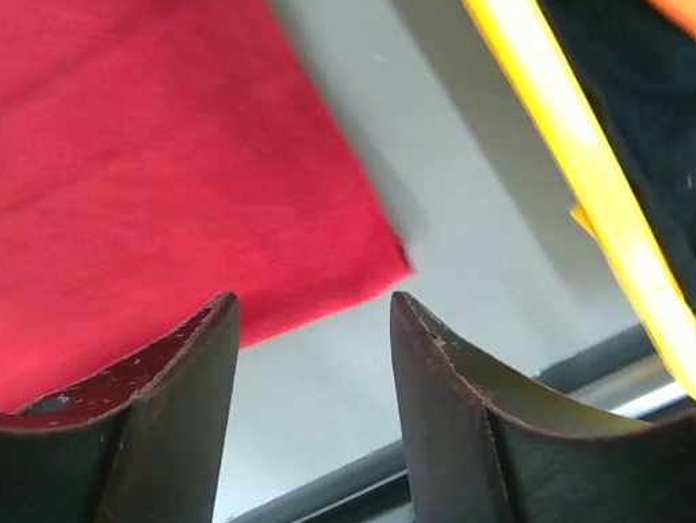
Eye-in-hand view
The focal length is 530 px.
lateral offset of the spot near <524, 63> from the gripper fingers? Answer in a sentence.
I need to move sideways to line up with the spot near <524, 63>, and the move is 5.0 cm right.
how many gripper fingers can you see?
Two
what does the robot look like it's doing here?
It seems to be lining up to grasp or handle the corner of the red cloth.
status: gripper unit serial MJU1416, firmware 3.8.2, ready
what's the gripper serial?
MJU1416
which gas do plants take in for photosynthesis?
Carbon dioxide
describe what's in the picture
Two dark gripper fingers are over a corner of red fabric on a grey surface, with a yellow edge and dark material at the right.
